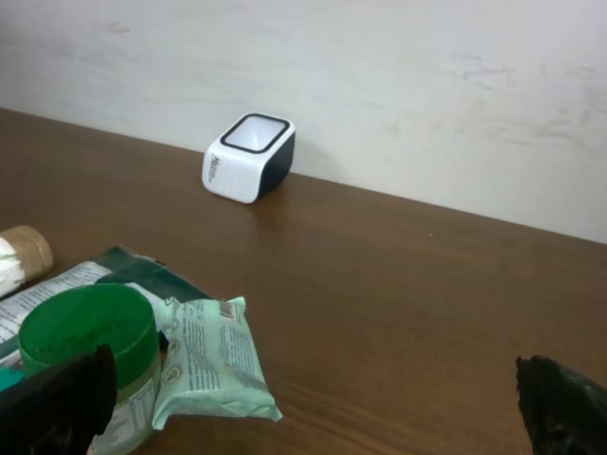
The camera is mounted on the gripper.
the point at x=232, y=114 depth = 65.1 cm
the point at x=307, y=44 camera range = 56.8 cm
the point at x=337, y=171 distance from lens = 63.6 cm
foreground pick, the point at x=263, y=240 vs the point at x=388, y=118 = The point at x=263, y=240
further back: the point at x=569, y=396 or the point at x=96, y=218 = The point at x=96, y=218
